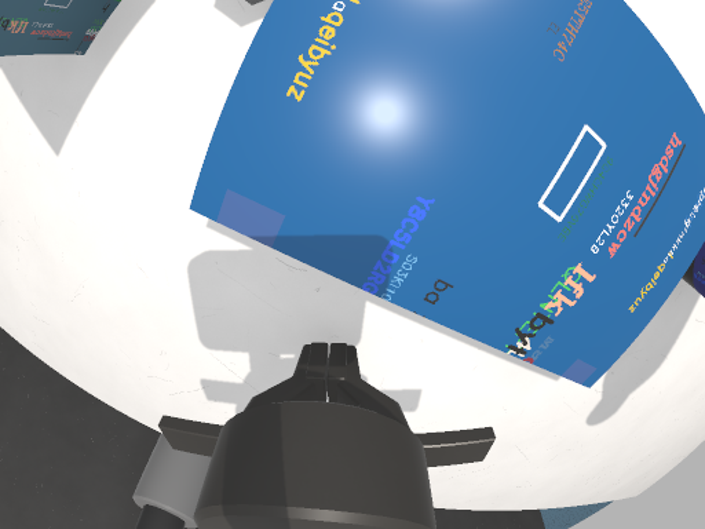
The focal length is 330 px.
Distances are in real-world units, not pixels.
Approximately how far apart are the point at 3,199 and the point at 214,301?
162mm

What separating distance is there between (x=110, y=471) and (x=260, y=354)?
396 mm

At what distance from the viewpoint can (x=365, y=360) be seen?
0.153 metres

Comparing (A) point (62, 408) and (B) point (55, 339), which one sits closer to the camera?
(B) point (55, 339)

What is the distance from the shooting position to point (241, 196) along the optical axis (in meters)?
0.094

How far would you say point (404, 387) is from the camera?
0.162m

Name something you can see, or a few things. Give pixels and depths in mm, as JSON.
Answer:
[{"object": "book", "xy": [471, 166], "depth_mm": 88}]

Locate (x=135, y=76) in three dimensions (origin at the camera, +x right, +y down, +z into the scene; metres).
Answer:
(-0.085, -0.074, 0.094)

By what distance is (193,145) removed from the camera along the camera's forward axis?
0.108 metres

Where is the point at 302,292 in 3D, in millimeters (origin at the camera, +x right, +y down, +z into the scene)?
(-21, 12, 136)

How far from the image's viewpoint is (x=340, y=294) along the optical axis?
0.446ft

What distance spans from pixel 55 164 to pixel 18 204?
52 millimetres

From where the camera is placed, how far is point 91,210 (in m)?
0.120

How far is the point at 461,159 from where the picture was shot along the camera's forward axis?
8.7cm

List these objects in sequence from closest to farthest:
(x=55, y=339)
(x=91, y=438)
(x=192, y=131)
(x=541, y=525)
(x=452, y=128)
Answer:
(x=452, y=128), (x=192, y=131), (x=55, y=339), (x=91, y=438), (x=541, y=525)

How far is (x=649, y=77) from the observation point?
0.219 ft

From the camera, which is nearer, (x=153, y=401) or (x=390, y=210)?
(x=390, y=210)
